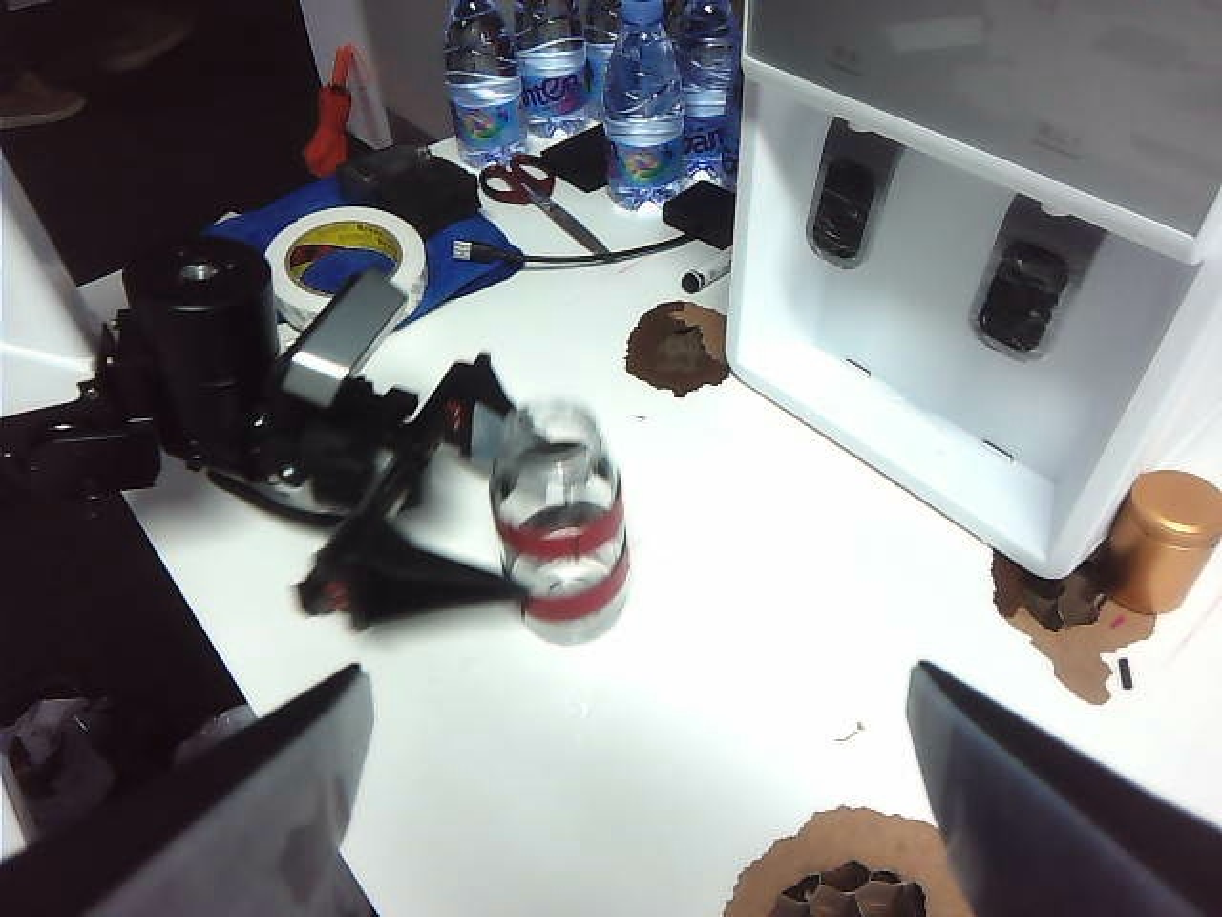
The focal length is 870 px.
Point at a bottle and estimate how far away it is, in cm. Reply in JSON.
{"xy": [482, 67], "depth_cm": 75.0}
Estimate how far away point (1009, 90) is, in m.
0.344
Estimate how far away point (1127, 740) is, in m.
0.421
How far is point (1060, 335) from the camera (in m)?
0.414
